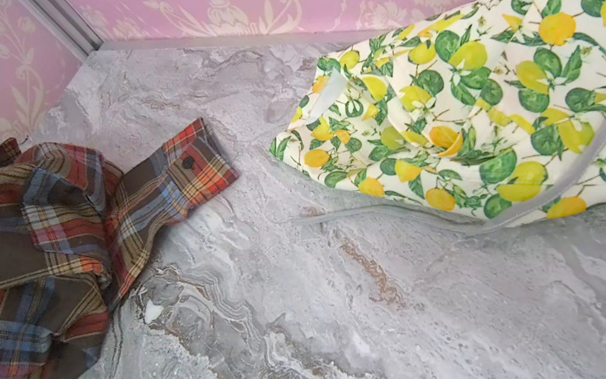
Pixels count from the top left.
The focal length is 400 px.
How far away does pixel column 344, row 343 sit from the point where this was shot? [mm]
around 281 mm
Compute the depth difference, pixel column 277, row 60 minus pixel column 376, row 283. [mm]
around 189 mm
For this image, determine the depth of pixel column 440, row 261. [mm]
around 282 mm
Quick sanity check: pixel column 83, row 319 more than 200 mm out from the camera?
yep
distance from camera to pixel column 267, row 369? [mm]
around 294 mm
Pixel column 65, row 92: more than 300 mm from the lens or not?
yep
